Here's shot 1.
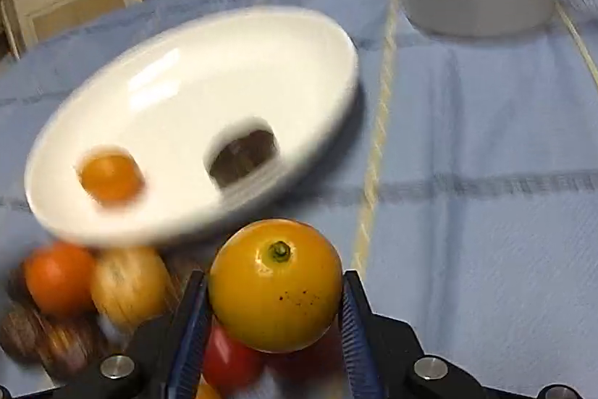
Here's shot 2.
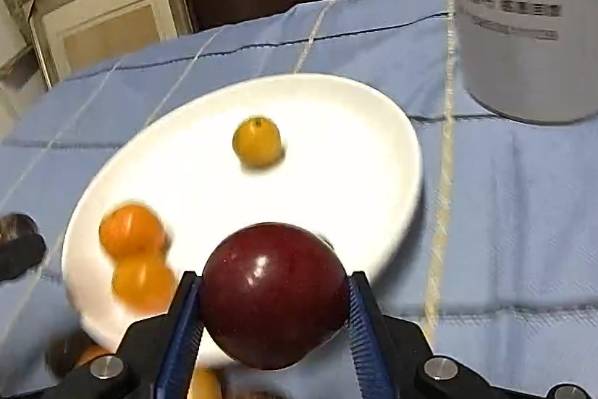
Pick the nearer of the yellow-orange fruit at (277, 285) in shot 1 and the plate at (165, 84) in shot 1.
the yellow-orange fruit
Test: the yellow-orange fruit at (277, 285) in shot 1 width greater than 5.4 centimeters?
no
